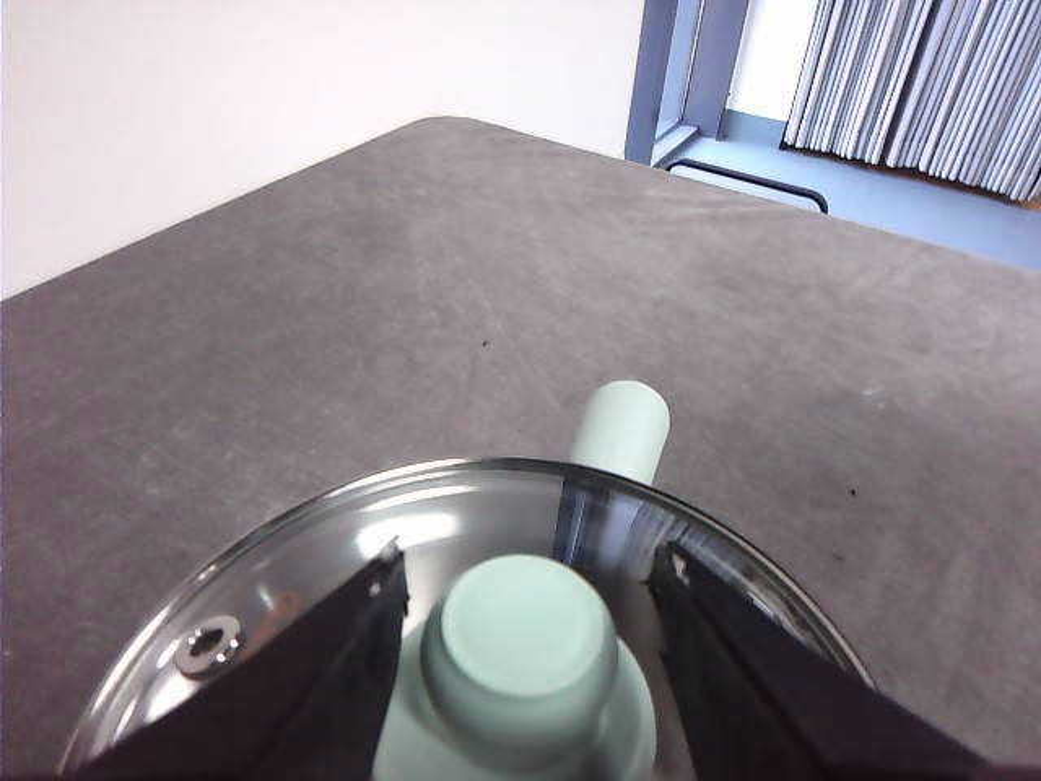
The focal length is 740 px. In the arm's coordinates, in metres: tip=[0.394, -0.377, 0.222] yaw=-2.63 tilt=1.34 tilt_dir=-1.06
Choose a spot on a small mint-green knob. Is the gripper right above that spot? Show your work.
Small mint-green knob: at (524, 643)
Where the gripper would land: (538, 569)
Error right in the picture ≈ -0.002 m
Error up in the picture ≈ -0.014 m
Picture right, in the arm's axes = (cos(yaw), sin(yaw)) = (cos(-2.63), sin(-2.63)) = (-0.872, -0.490)
Picture up, in the arm's axes = (-sin(yaw), cos(yaw)) = (0.490, -0.872)
Move = error right · picture right + error up · picture up = -0.002 · (-0.872, -0.490) + (-0.014) · (0.490, -0.872) = (-0.005, 0.013) m
Target = tip + move = (0.394, -0.377) + (-0.005, 0.013) = (0.389, -0.364) m
Distance to move = √((-0.005)² + 0.013²) = 0.014 m
Lined up (within 0.02 m)? 0.014 < 0.02, so yes
